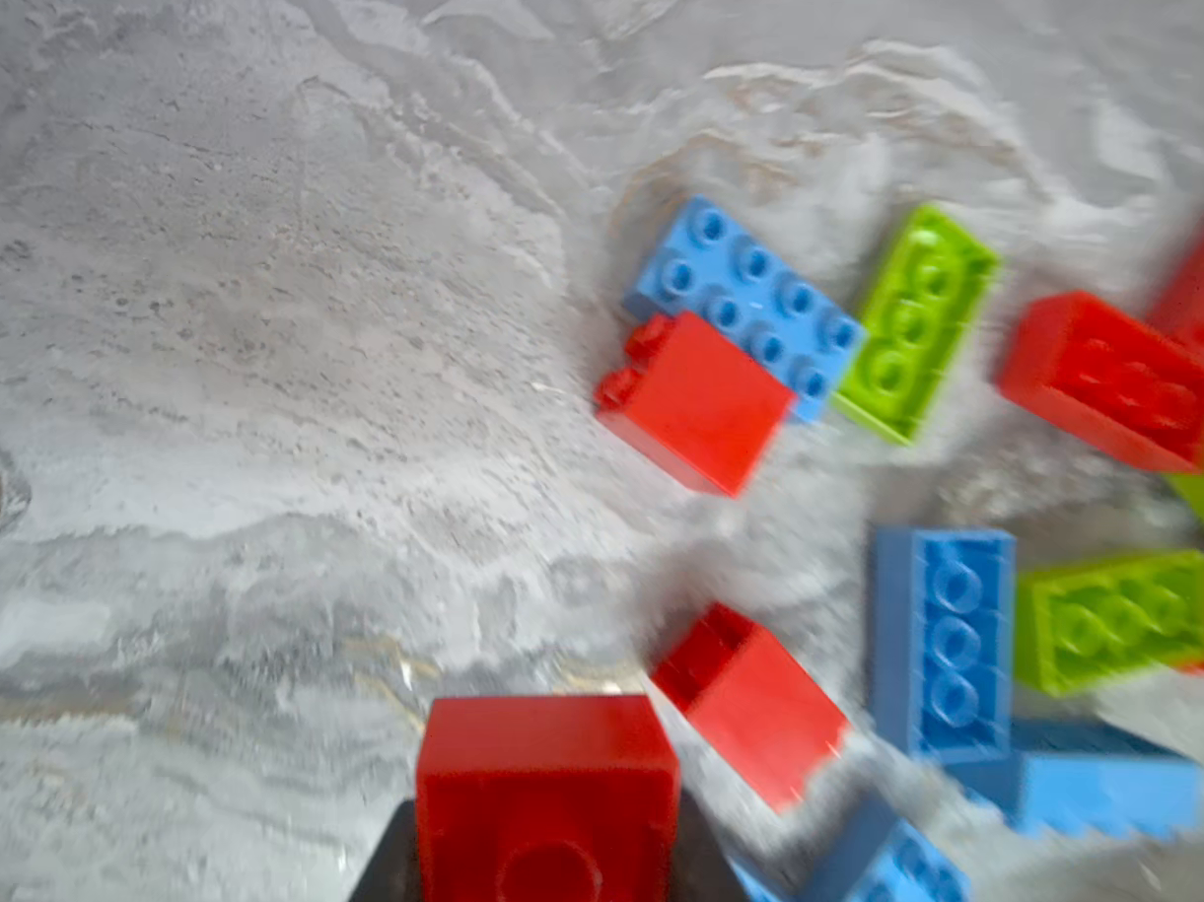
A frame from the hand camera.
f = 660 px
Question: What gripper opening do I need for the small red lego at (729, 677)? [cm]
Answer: 3.1 centimeters

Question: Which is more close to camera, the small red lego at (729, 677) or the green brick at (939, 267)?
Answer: The small red lego

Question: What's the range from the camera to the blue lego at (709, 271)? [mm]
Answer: 186 millimeters

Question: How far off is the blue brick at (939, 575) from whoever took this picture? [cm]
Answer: 20.0 centimeters

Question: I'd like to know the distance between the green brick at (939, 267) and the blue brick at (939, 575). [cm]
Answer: 9.0 centimeters

